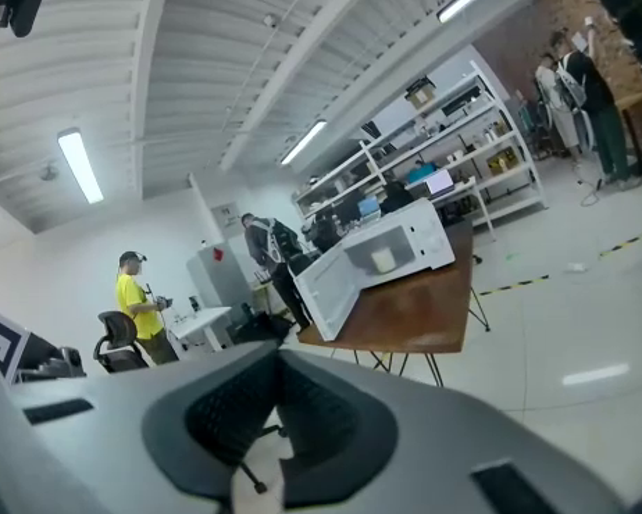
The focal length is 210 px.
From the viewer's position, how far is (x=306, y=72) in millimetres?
2108

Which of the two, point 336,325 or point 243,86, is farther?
point 243,86

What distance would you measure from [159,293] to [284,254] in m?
1.972

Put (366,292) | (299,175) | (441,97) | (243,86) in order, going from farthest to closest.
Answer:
(299,175) → (441,97) → (243,86) → (366,292)

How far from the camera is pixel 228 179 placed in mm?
3262

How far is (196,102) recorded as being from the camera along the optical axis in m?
1.623

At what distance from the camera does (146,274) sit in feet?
7.527

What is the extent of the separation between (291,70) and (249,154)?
1994 millimetres

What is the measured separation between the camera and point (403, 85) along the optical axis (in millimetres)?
2751

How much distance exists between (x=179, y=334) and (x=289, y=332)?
4.543ft

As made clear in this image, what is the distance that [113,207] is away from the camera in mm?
2058

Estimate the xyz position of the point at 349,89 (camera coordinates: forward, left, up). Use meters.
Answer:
(2.855, -0.579, 2.685)

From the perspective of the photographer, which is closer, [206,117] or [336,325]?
[336,325]

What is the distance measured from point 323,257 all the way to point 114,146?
2.145 metres

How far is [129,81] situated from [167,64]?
0.353 meters

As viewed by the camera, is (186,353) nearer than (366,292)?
No

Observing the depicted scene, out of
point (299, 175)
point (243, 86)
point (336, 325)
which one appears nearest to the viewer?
point (336, 325)

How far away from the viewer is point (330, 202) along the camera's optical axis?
3.742m

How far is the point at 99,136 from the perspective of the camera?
3.708 ft

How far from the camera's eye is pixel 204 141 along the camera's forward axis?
2.336 metres

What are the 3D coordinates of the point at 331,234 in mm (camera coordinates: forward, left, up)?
(1798, -92, 194)

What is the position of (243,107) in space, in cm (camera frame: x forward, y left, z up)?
(215.4, 91.7, 190.9)

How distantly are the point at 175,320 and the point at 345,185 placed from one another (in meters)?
3.617
